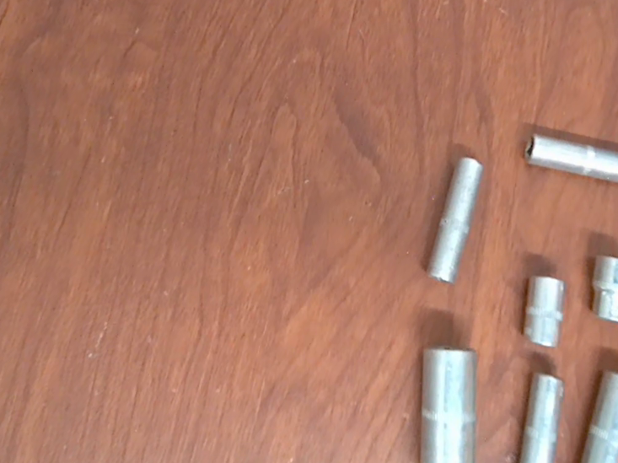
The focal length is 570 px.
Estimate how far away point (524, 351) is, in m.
0.230
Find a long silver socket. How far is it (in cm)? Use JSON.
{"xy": [447, 364], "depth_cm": 21.0}
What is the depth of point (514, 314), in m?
0.233
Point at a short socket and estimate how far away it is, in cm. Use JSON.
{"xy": [543, 315], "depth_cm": 22.2}
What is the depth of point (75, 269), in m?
0.219
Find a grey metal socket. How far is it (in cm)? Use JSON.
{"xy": [470, 171], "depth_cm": 23.1}
